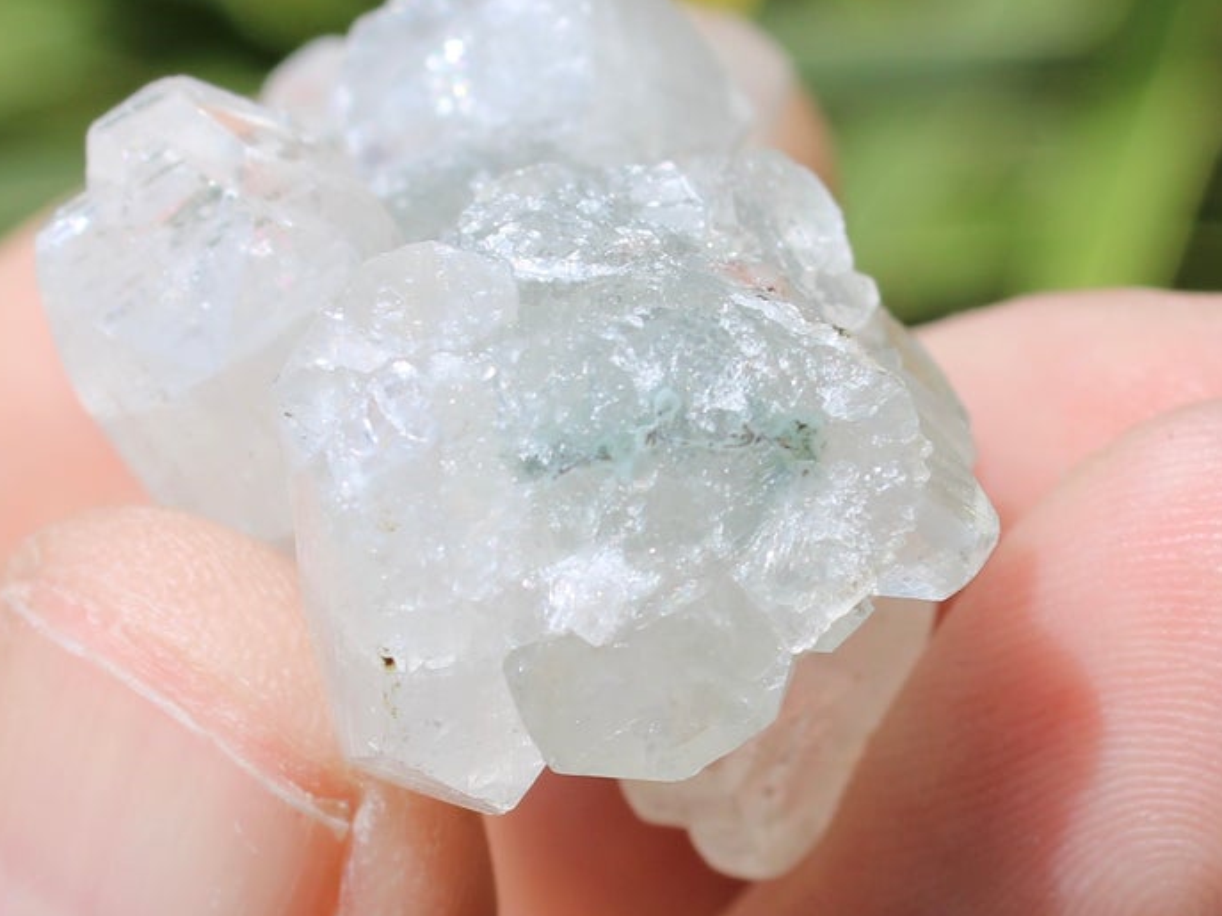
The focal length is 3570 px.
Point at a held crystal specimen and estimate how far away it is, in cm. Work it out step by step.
Position in the image: (532, 392)
Endpoints: (155, 84), (872, 724)
Size in pixels = √((872 − 155)² + (724 − 84)²) = 961 px
Physical size ≈ 3.3 cm
Depth = focal length × physical size ÷ size in pixels = 3570 × 3.3 ÷ 961 = 12.3 cm
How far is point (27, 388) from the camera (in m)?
0.17
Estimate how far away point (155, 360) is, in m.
0.13
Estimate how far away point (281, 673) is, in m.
0.12
